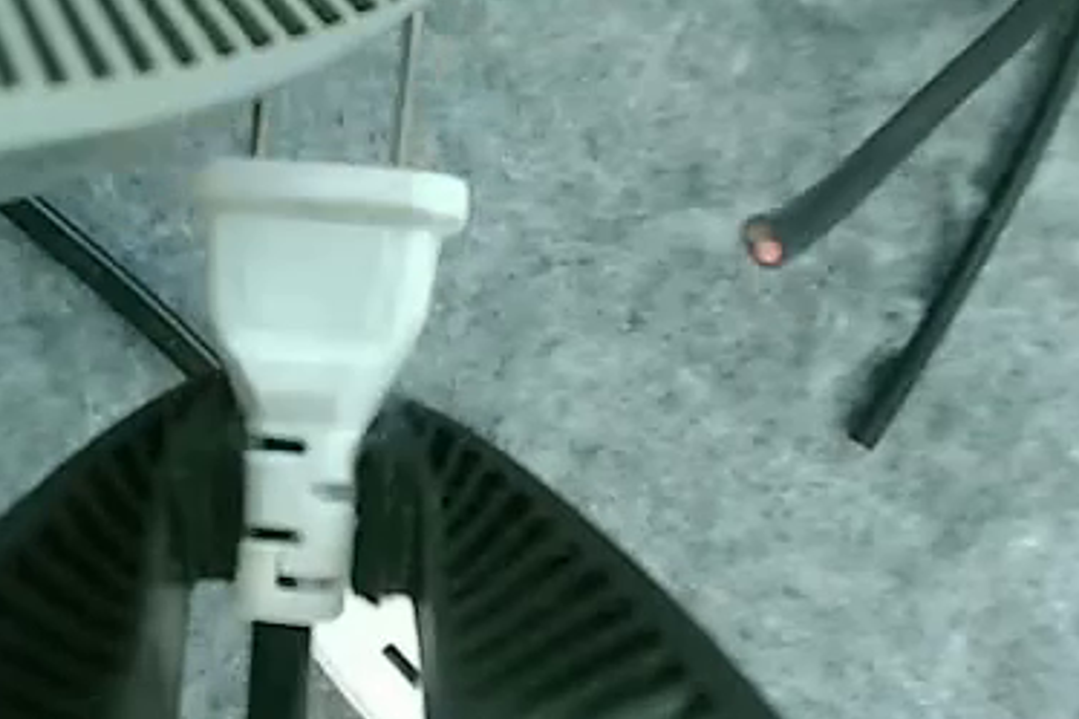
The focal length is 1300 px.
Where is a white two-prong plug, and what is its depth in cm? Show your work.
Pixel: (313, 269)
Edges: (306, 626), (335, 162)
Size in pixels = sqrt((335 - 306)^2 + (626 - 162)^2) = 465 px
Physical size ≈ 4.2 cm
Depth = focal length * physical size / size in pixels = 1300 * 4.2 / 465 = 11.7 cm
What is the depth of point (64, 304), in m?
0.189
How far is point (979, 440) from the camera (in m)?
0.196
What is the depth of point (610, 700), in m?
0.088
